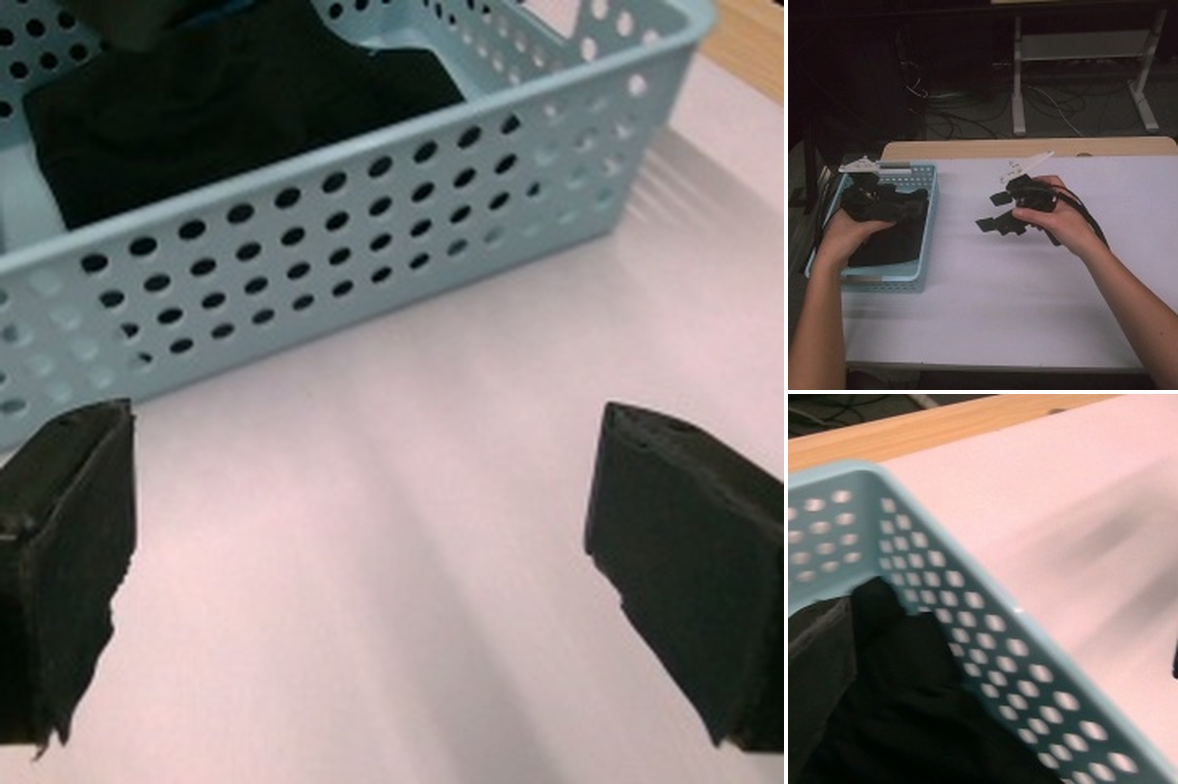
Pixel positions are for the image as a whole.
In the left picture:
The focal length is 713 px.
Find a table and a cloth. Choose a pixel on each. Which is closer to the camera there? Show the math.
Table: pixel (387, 540), depth ≈ 21.9 cm
Cloth: pixel (236, 99), depth ≈ 32.1 cm
Depths: 21.9 < 32.1
Closer: table
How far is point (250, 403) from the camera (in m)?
0.258
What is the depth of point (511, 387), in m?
0.246
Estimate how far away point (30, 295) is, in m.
0.205
